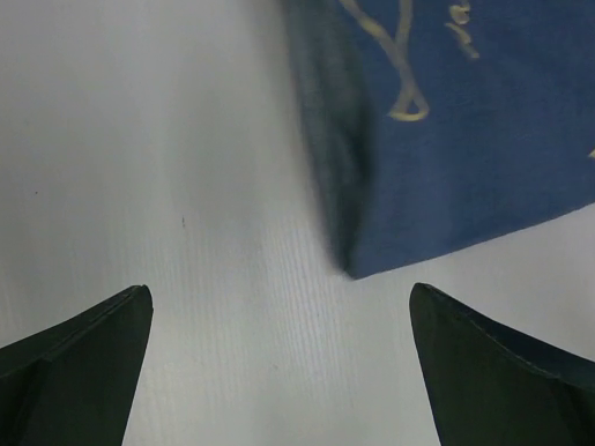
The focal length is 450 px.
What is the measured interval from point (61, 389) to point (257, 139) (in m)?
0.23

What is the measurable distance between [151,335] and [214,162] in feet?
0.38

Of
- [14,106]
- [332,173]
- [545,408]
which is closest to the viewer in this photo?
[545,408]

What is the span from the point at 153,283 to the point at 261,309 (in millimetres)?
74

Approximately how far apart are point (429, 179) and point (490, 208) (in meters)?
0.07

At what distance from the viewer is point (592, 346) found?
16.80 inches

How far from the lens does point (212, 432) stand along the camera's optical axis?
288 millimetres

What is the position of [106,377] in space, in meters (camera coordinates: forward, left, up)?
(0.109, 0.048, -0.039)

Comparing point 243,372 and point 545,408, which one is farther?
point 243,372

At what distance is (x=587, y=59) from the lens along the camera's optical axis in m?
0.41

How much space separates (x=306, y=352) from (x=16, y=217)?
20.1 centimetres

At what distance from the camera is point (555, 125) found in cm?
40.2

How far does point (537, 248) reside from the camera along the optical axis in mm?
399

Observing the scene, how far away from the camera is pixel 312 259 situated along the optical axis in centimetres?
31.4

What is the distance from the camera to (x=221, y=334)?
290 millimetres

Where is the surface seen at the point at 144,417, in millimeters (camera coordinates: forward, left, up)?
(271, 95, -121)

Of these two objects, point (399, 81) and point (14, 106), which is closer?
point (14, 106)

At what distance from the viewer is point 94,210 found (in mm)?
258

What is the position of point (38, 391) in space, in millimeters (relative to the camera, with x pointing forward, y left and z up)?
(79, 47, -31)

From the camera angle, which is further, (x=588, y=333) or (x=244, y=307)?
(x=588, y=333)

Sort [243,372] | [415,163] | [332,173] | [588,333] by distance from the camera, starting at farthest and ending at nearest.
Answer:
[588,333] > [415,163] > [332,173] > [243,372]

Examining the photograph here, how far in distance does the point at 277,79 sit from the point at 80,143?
132mm

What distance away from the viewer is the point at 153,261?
0.27 m
